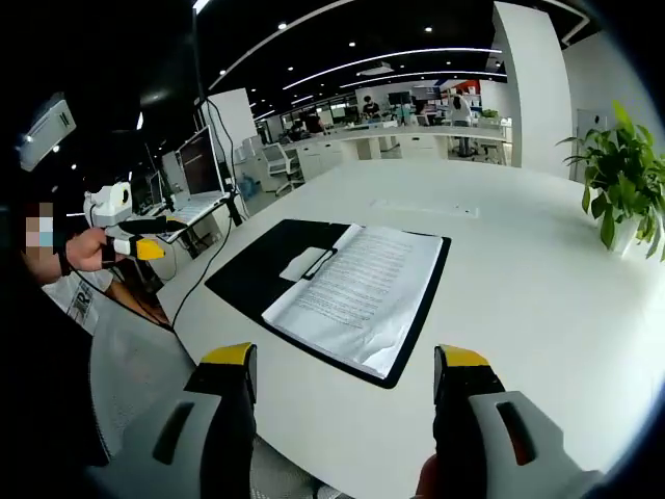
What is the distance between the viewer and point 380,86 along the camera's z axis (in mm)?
4703

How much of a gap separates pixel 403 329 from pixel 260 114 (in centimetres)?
600.8

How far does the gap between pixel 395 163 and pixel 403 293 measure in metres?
0.849

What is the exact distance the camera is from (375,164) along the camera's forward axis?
1.024 m

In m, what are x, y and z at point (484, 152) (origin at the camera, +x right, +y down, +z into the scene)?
(2.753, -1.958, 3.214)

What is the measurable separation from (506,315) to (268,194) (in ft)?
12.600

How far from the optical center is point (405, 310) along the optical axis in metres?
0.284

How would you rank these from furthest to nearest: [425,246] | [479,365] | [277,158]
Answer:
[277,158] → [425,246] → [479,365]

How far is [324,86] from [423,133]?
4.243 meters

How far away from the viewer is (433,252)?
0.381 metres

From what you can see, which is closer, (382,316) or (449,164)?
(382,316)

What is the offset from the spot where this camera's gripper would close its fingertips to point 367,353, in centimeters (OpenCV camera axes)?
(2.7, 5.6, 11.5)

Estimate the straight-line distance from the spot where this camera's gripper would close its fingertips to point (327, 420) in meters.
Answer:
0.138

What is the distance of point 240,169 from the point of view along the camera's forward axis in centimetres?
384.6

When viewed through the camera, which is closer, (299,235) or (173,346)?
(173,346)

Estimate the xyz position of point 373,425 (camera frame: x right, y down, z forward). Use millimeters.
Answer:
(34, 179, 177)

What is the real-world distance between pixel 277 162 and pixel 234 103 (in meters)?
2.262

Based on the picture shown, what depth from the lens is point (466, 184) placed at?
0.634 meters

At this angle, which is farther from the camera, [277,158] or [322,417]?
[277,158]

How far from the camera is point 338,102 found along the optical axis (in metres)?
4.844

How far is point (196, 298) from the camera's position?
0.421 m

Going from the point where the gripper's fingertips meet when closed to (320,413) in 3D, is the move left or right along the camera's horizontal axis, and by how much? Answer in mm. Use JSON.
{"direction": "left", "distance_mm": 27}

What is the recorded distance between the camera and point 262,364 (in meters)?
0.267

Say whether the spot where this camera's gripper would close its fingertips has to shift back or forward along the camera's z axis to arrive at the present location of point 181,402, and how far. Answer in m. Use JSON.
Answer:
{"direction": "back", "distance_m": 0.078}

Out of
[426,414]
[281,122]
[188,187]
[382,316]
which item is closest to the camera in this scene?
[426,414]

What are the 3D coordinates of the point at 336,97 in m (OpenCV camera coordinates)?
(-0.131, -4.200, 4.779)

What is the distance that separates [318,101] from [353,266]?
6008mm
